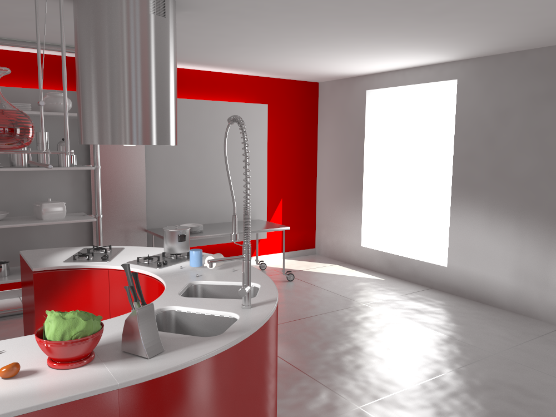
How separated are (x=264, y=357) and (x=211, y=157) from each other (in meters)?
4.18

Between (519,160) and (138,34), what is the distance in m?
3.78

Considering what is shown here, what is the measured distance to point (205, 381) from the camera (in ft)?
6.08

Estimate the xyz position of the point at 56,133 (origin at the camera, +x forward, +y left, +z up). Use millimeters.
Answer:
(5105, 2297, 781)

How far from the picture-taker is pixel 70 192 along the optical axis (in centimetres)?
525

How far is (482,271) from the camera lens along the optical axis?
528cm

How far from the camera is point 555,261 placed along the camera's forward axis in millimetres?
4642

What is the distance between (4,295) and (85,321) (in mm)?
4237

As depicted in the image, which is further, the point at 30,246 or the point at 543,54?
the point at 30,246

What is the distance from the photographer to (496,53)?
4925 millimetres

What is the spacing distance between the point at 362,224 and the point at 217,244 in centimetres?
200

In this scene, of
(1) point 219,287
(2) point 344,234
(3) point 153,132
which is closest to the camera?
(1) point 219,287

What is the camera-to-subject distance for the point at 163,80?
3.13m

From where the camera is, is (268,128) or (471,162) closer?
(471,162)

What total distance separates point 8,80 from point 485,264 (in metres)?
5.34

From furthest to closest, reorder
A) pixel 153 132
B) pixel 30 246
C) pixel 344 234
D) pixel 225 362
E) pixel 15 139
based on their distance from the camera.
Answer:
pixel 344 234
pixel 30 246
pixel 153 132
pixel 225 362
pixel 15 139

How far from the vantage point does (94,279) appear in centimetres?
319

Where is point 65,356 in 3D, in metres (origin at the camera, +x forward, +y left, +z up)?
(1.68, 0.73, -0.50)

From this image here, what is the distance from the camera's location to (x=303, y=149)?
7.30 metres

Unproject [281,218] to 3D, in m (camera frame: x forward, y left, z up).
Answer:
(7.21, -0.04, -0.15)

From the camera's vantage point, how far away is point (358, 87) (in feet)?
21.8

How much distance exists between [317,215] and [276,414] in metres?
5.12

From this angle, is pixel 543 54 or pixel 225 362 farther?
pixel 543 54
